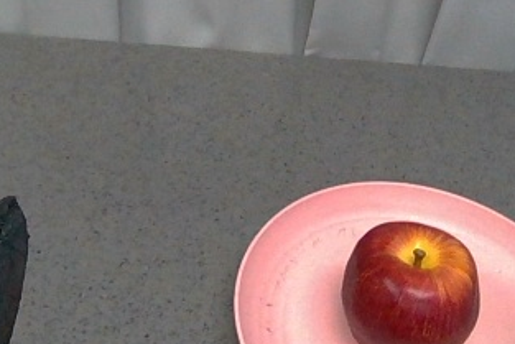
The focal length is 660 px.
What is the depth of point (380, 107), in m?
0.63
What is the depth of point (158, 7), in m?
0.70
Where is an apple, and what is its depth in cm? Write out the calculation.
Location: (410, 277)
Edge pixels: (348, 263), (473, 326)
Span in pixels = sqrt((473 - 348)^2 + (326 - 263)^2) = 140 px
Actual span: about 7.4 cm
Depth = focal length * actual span / span in pixels = 660 * 7.4 / 140 = 34.9 cm
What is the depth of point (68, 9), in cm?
70.2
